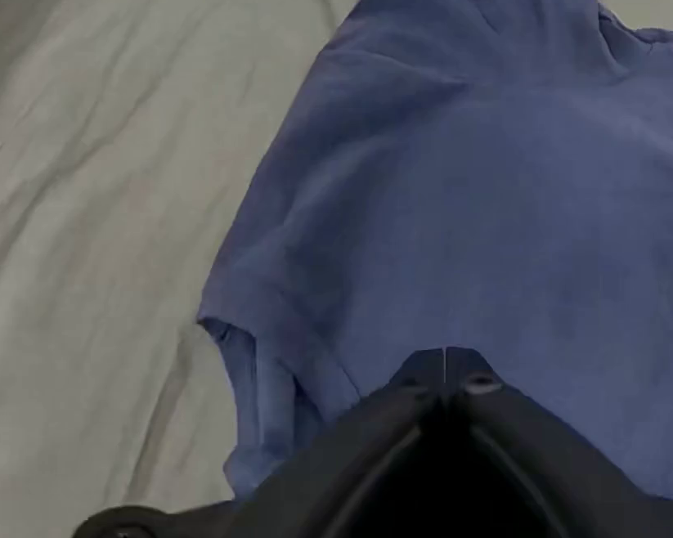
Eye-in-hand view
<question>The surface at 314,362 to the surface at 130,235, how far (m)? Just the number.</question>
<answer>0.117</answer>
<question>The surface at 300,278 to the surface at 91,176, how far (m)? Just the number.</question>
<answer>0.149</answer>
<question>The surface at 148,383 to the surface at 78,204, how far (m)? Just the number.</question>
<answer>0.111</answer>
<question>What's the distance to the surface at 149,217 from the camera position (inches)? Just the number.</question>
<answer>9.2</answer>
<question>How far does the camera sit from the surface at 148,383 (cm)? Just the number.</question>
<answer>20.4</answer>
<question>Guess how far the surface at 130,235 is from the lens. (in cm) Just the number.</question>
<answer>23.1</answer>
